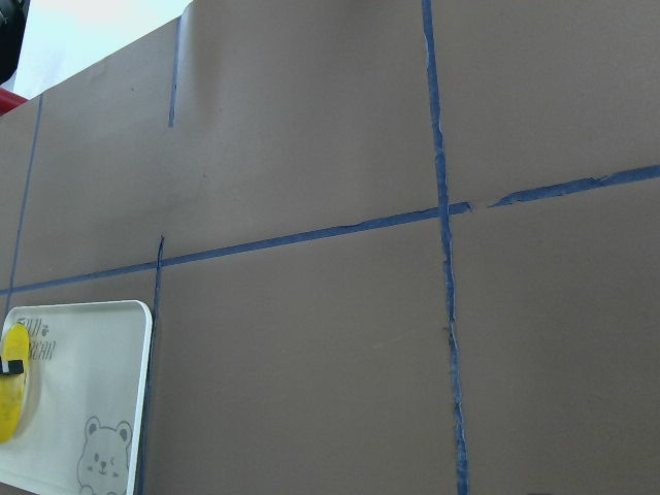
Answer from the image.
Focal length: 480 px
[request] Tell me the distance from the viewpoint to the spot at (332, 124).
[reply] About 54.2 cm
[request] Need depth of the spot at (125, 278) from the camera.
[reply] About 68.3 cm
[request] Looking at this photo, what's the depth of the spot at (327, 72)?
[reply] About 56.3 cm
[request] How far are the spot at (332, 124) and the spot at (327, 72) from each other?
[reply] About 7.0 cm
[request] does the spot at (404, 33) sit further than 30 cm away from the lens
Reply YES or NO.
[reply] YES
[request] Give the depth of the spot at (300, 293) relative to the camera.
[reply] About 51.5 cm
